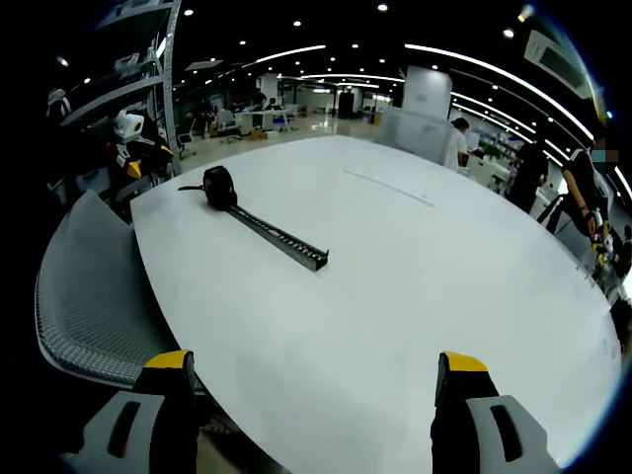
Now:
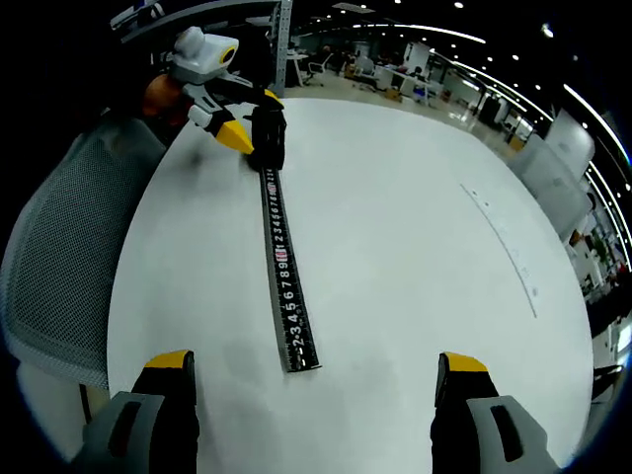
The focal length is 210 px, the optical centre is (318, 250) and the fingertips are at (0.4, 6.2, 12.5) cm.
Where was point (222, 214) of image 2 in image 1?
[208, 245]
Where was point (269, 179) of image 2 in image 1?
[237, 213]
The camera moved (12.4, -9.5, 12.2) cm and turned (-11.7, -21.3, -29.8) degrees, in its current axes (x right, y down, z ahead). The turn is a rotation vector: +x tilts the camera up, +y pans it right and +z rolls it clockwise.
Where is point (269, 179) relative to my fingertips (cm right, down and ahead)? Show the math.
In image 1: (237, 213)
Lens distortion: small
Corrected for the turn = (237, 213) rotated by (11.7, 21.3, 29.8) degrees = (353, 154)
Disparity in x = 353 − 269 = 84 px
Pixels from centre = 353 − 318 = 35 px
Depth = (focal length × move right − pixels from centre × move ahead) / disparity = (210 × 12.4 − 35 × 12.2) / 84 = (2604 − 427) / 84 = 2177 / 84 = 25.9 cm
Right of the camera ≈ -6.5 cm
Down from the camera ≈ -9.4 cm
Offset = (right, down, depth) − fingertips = (-6.5, -9.4, 25.9) − (0.4, 6.2, 12.5) = (-6.9, -15.6, 13.4) cm
Between the fingers? no
